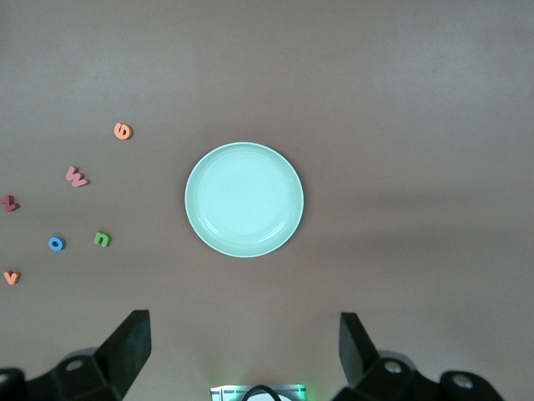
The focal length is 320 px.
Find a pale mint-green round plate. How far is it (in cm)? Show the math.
Position in the image: (244, 190)
Opposite edges: (185, 199), (303, 199)
Apparent size = 303 - 185 = 118 px
Actual size ≈ 19.7 cm
Depth = focal length · actual size / apparent size = 320 · 19.7 / 118 = 53.4 cm
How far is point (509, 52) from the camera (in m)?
0.506
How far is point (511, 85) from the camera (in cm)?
51.7
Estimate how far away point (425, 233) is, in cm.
57.5
